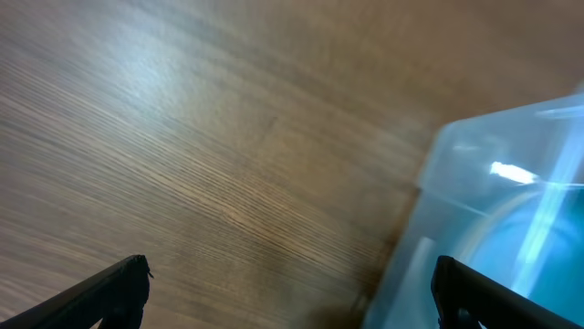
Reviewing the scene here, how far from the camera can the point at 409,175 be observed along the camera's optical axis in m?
0.28

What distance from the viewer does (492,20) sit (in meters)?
0.29

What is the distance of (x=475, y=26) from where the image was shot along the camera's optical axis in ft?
0.93

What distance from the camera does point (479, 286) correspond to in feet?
0.24

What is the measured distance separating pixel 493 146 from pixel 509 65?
0.270 feet

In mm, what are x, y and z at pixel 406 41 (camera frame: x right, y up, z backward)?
(106, 115, -274)

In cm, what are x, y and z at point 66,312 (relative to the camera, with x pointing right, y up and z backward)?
(-4.8, -3.1, -6.2)

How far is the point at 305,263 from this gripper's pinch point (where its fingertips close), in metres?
0.19

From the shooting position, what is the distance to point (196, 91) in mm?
249

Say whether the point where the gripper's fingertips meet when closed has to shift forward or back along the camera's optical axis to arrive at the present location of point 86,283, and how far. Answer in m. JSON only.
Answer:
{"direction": "back", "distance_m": 0.023}

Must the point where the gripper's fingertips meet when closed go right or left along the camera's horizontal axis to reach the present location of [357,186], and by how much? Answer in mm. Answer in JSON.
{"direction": "right", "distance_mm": 61}

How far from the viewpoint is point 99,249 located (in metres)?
0.25

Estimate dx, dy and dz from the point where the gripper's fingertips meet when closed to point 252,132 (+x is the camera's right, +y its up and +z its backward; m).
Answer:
(-0.034, 0.062, -0.164)

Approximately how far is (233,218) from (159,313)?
0.345 feet

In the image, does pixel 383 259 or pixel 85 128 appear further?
pixel 383 259

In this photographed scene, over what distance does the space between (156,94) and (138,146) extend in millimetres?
46

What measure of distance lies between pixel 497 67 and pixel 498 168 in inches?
3.98

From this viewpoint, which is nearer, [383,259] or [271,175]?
[271,175]

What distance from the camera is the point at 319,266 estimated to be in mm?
278

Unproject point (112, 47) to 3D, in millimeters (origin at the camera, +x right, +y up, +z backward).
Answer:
(-145, 95, -237)

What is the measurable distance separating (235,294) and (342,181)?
14.2 centimetres

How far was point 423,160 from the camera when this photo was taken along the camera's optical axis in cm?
28.6

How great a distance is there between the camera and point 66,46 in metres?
0.23

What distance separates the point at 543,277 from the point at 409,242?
0.461 ft
